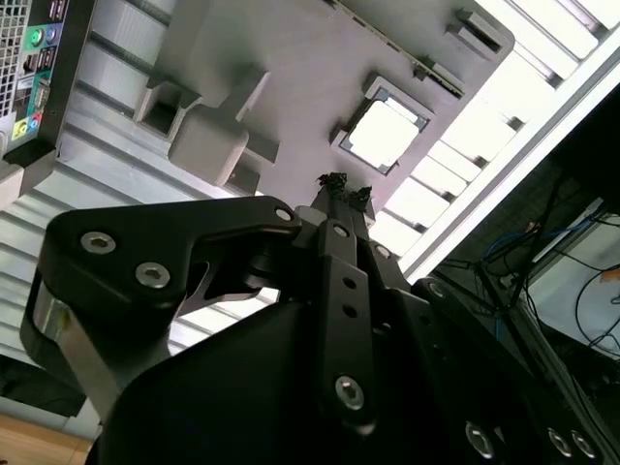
Camera distance of the spot at pixel [263, 183]?

The estimated depth of the spot at pixel [263, 183] from the camera is 33.8 centimeters.

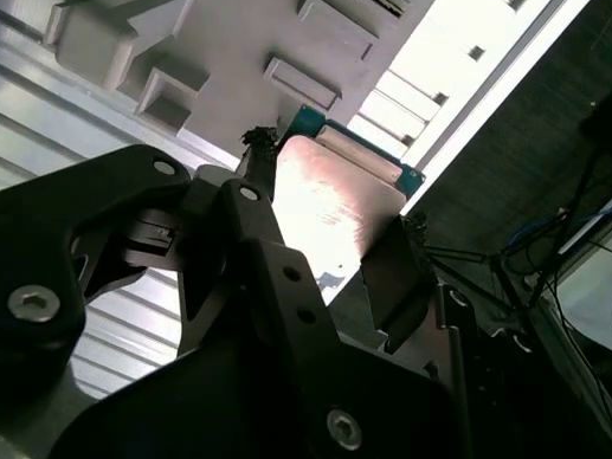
Camera distance of the spot at pixel [545, 0]?

The estimated depth of the spot at pixel [545, 0] from the camera is 32.2 centimeters.

